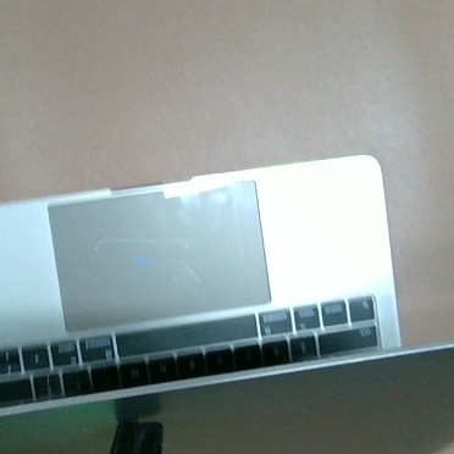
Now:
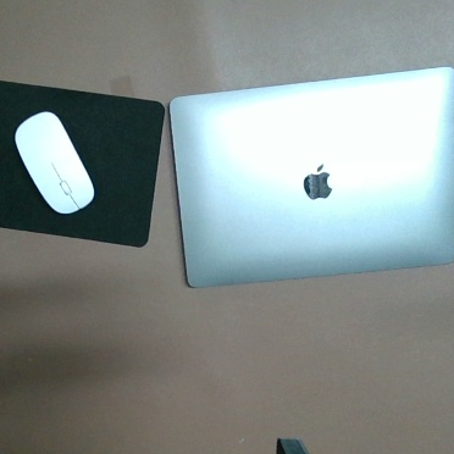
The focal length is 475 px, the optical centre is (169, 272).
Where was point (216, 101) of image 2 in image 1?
[0, 219]
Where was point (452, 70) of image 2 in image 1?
[374, 159]
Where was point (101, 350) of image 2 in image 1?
out of view
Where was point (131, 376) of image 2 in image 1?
out of view
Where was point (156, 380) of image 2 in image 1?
out of view
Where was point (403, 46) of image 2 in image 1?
[296, 127]
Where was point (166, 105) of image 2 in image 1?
out of view
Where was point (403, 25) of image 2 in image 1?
[293, 94]
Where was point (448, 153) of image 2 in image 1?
[384, 287]
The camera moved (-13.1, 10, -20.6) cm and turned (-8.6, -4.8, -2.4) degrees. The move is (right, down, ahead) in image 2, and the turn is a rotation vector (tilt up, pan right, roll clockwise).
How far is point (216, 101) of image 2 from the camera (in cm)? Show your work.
Same point in image 1: (0, 219)
Lens distortion: small
Corrected for the turn = (0, 219) rotated by (8.6, 4.8, 2.4) degrees = (43, 141)
Parallax in x = 43 − 216 = -173 px
Pixels from centre = 43 − 169 = -126 px
Depth = (focal length × move right − pixels from centre × move ahead) ÷ parallax = (475 × (-13.1) − (-126) × (-20.6)) ÷ (-173) = (-6222.5 − 2595.6) ÷ (-173) = -8818.1 ÷ (-173) = 51.0 cm
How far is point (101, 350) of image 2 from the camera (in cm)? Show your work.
Same point in image 1: out of view, so can't triangulate
Estimated depth ≈ 57.0 cm
